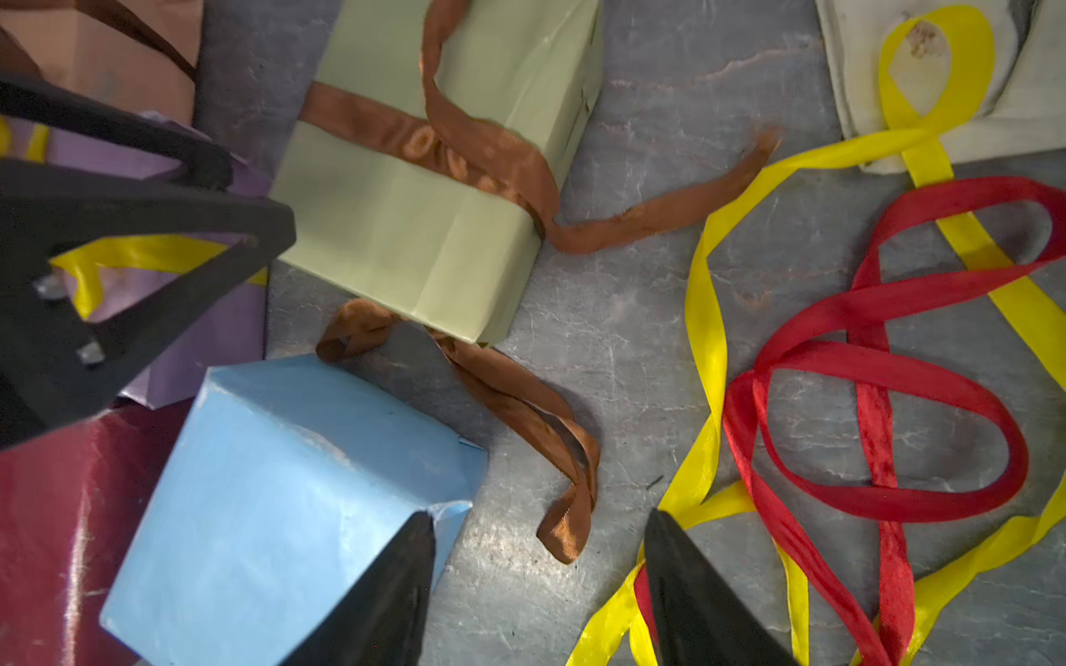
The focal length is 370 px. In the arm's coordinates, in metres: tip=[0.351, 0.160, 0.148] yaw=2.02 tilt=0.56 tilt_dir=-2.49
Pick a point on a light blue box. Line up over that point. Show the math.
Light blue box: at (277, 490)
Where the gripper would land: (563, 432)
Gap right in the picture ≈ -0.126 m
Gap up in the picture ≈ -0.015 m
Picture right, in the arm's axes = (cos(yaw), sin(yaw)) = (cos(2.02), sin(2.02)) = (-0.434, 0.901)
Picture up, in the arm's axes = (-sin(yaw), cos(yaw)) = (-0.901, -0.434)
Move = gap right · picture right + gap up · picture up = -0.126 · (-0.434, 0.901) + (-0.015) · (-0.901, -0.434) = (0.068, -0.107) m
New position = tip + move = (0.351, 0.160) + (0.068, -0.107) = (0.419, 0.053) m
Length of the move = √(0.068² + (-0.107)²) = 0.127 m
Already lined up (within 0.02 m)? 0.127 ≥ 0.02, so no
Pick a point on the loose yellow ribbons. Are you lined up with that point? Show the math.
Loose yellow ribbons: at (705, 322)
Where the gripper would land: (563, 432)
Gap right in the picture ≈ 0.082 m
Gap up in the picture ≈ 0.062 m
Picture right, in the arm's axes = (cos(yaw), sin(yaw)) = (cos(2.02), sin(2.02)) = (-0.434, 0.901)
Picture up, in the arm's axes = (-sin(yaw), cos(yaw)) = (-0.901, -0.434)
Move = gap right · picture right + gap up · picture up = 0.082 · (-0.434, 0.901) + 0.062 · (-0.901, -0.434) = (-0.091, 0.047) m
New position = tip + move = (0.351, 0.160) + (-0.091, 0.047) = (0.260, 0.207) m
Length of the move = √((-0.091)² + 0.047²) = 0.102 m
Lined up (within 0.02 m)? 0.102 ≥ 0.02, so no
